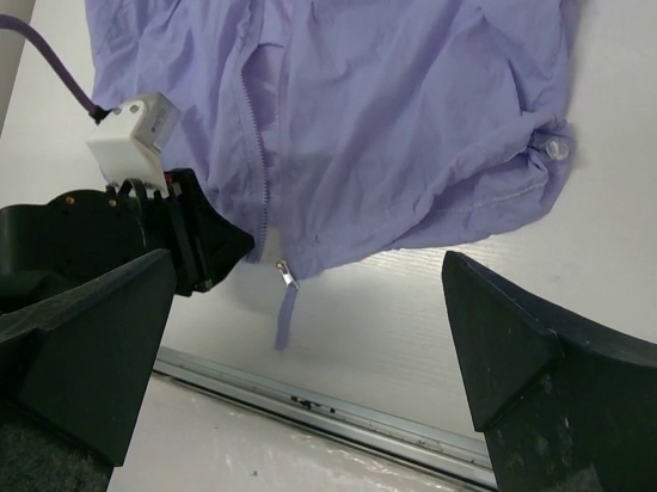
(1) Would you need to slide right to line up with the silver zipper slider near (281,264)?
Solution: No.
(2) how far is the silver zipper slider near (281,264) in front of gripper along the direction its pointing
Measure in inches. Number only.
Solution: 5.9
